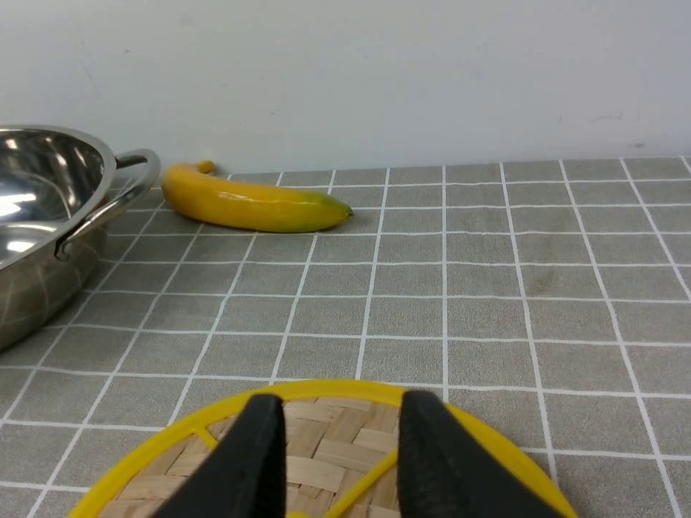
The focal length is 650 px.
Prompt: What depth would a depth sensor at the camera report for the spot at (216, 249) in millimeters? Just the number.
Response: 482

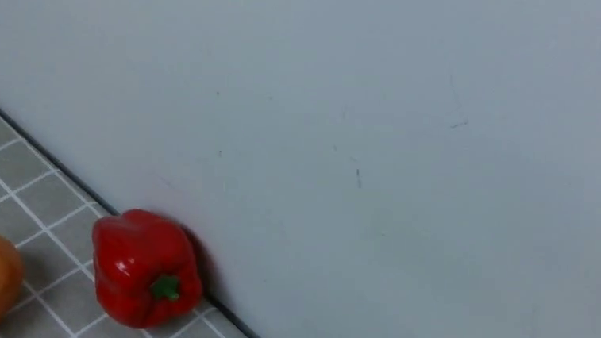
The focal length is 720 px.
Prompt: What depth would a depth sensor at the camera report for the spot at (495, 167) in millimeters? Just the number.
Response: 284

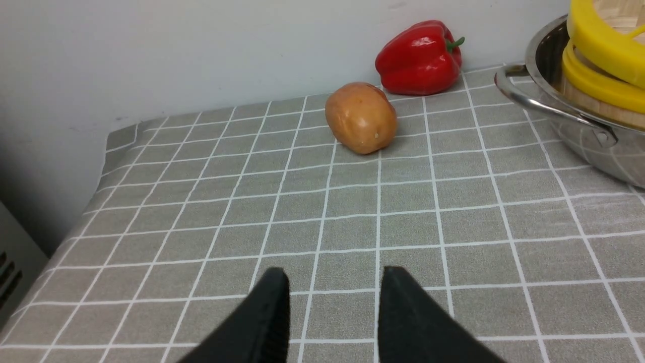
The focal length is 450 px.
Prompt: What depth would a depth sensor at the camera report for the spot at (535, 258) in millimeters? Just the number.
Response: 302

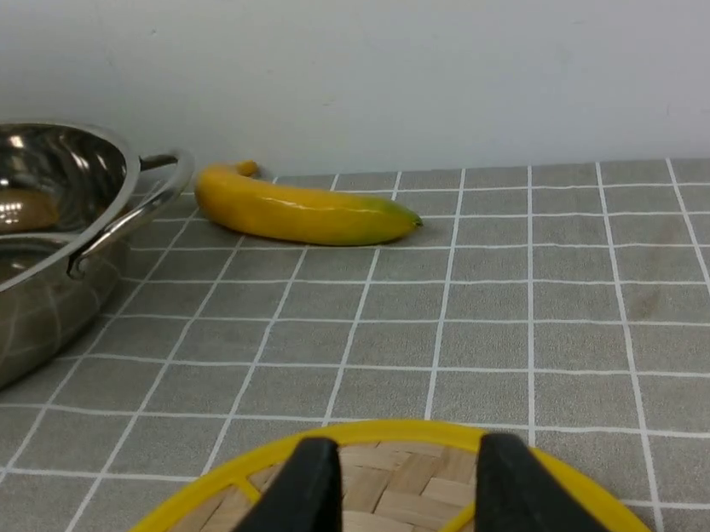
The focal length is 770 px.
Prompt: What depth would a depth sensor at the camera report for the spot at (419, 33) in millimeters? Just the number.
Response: 509

